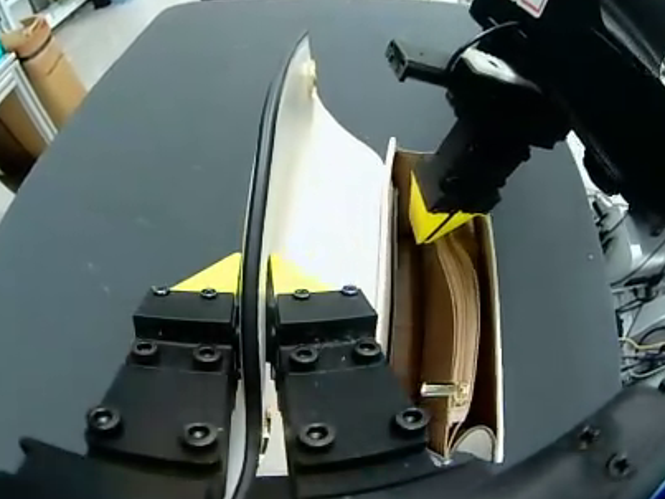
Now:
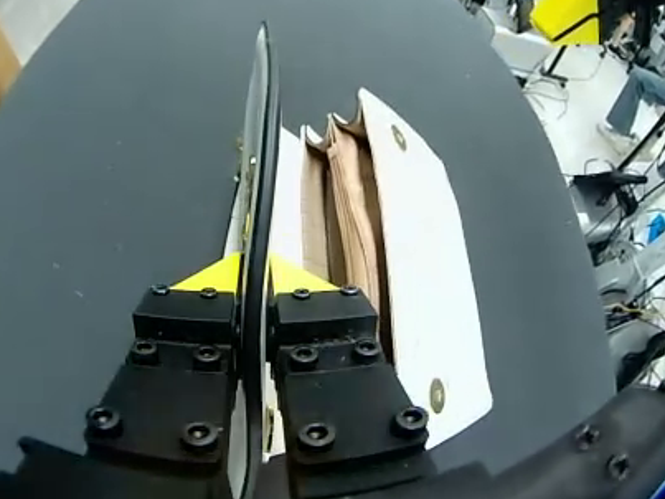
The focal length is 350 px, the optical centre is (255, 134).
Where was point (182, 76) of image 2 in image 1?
[223, 110]
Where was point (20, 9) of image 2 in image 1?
[91, 40]
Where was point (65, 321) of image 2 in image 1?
[94, 312]
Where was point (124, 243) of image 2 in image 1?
[154, 252]
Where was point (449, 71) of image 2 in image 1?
hidden
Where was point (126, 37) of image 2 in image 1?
[177, 73]
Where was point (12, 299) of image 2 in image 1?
[53, 291]
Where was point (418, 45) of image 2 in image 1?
hidden
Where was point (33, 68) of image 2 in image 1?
[93, 99]
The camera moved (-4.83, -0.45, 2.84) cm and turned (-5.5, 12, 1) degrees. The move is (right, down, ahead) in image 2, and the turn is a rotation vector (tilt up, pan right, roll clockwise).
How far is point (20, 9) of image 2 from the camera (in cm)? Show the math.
Same point in image 1: (91, 40)
Lens distortion: too large to triangulate
Estimated depth ≈ 233.0 cm
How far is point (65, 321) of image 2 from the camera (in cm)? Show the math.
Same point in image 1: (94, 312)
Lens distortion: too large to triangulate
Estimated depth ≈ 21.1 cm
